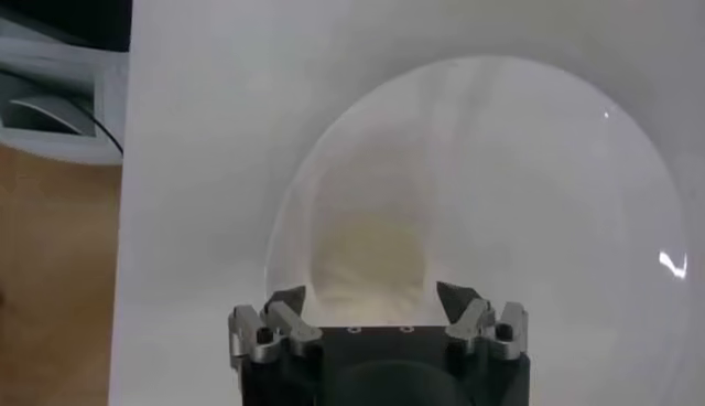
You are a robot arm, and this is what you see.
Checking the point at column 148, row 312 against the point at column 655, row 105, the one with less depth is the point at column 148, row 312.
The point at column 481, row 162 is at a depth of 27 cm.
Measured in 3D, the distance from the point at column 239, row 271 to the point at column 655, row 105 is 35 cm.
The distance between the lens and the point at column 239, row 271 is 25 cm.
